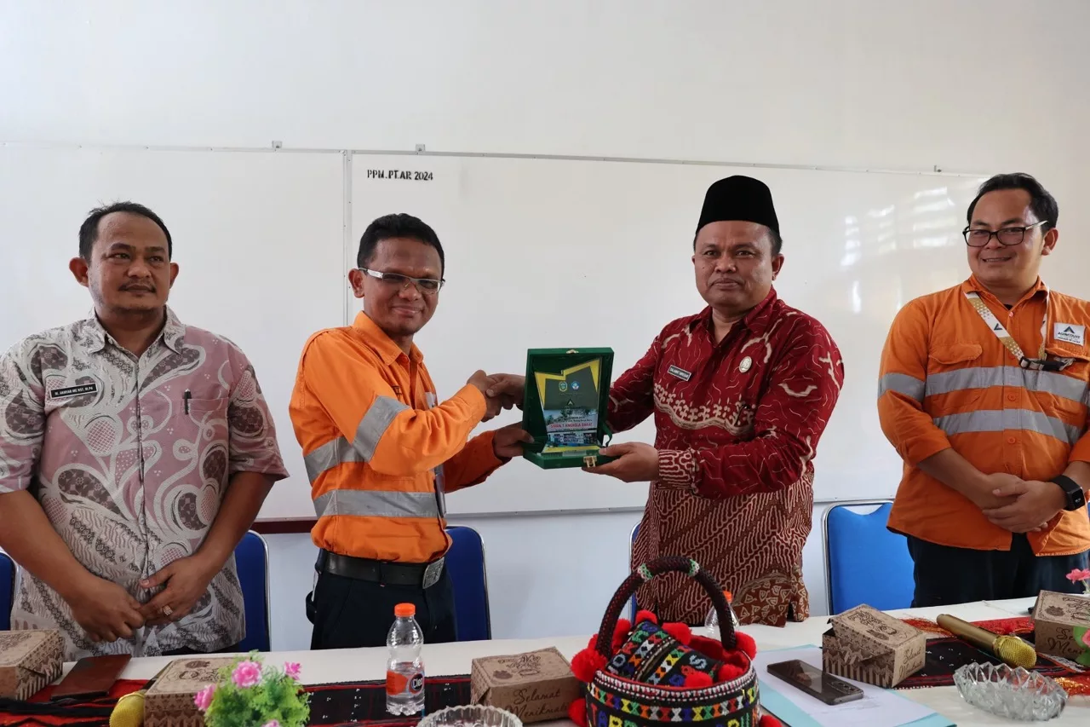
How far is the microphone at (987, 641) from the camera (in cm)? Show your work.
Edges: (939, 614), (1034, 665)
True size parallel to the image plane ≈ 26.8 cm
Size in the image = √((1034 − 939)² + (665 − 614)²) = 108 px
Focal length ≈ 720 px
Distance = focal length × true size / size in the image = 720 × 26.8 / 108 = 178.7 cm
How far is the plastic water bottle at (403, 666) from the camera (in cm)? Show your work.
Edges: (405, 602), (405, 716)
True size parallel to the image plane ≈ 24.1 cm
Size in the image = 716 − 602 = 114 px
Distance = focal length × true size / size in the image = 720 × 24.1 / 114 = 152.2 cm
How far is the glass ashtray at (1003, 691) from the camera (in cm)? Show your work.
Edges: (953, 679), (1066, 703)
True size parallel to the image plane ≈ 25.2 cm
Size in the image = √((1066 − 953)² + (703 − 679)²) = 116 px
Distance = focal length × true size / size in the image = 720 × 25.2 / 116 = 156.4 cm
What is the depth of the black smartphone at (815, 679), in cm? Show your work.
Edges: (771, 663), (852, 700)
True size parallel to the image plane ≈ 20.5 cm
Size in the image = √((852 − 771)² + (700 − 663)²) = 89 px
Distance = focal length × true size / size in the image = 720 × 20.5 / 89 = 165.8 cm
